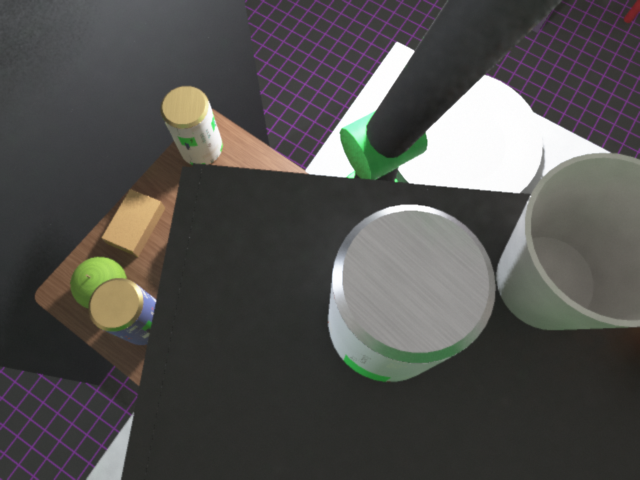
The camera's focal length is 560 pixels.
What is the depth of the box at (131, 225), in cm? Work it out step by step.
Physical span: about 8.5 cm
Edge pixels: (119, 248), (147, 197)
Span in the image = sqrt((147 - 119)^2 + (248 - 197)^2) = 58 px
Distance from the camera = focal length * physical span / span in the image = 560 * 8.5 / 58 = 82.1 cm
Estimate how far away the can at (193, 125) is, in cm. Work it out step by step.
Physical span: about 6.3 cm
Edge pixels: (172, 136), (212, 116)
Span in the image = sqrt((212 - 172)^2 + (136 - 116)^2) = 45 px
Distance from the camera = focal length * physical span / span in the image = 560 * 6.3 / 45 = 78.4 cm
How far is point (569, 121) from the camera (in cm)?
176.9
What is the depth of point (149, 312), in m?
0.697
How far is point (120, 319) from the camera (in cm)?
66.1
